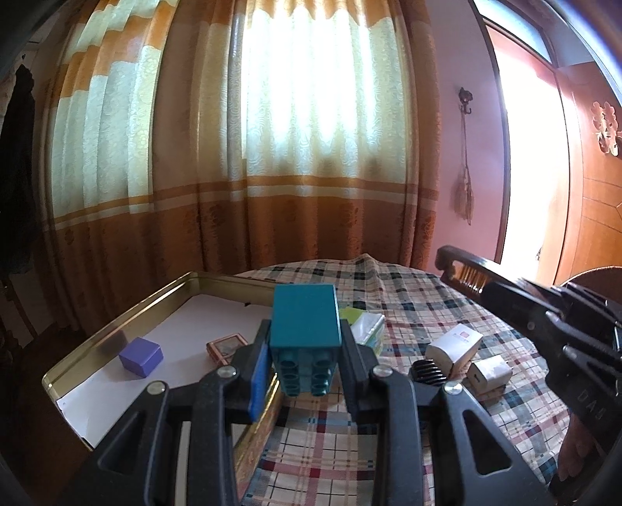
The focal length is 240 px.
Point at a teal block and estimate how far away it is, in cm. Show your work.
Location: (305, 331)
Edges: (269, 340), (340, 340)
Apparent size = 340 - 269 = 71 px
Physical size ≈ 3.1 cm
Distance = focal length × physical size / apparent size = 240 × 3.1 / 71 = 10.5 cm
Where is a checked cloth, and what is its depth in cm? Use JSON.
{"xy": [318, 459], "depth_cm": 13.9}
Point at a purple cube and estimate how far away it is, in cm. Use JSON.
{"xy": [141, 355], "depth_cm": 19.1}
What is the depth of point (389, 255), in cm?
76.9
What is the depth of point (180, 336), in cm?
25.8
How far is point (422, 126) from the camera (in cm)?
58.5
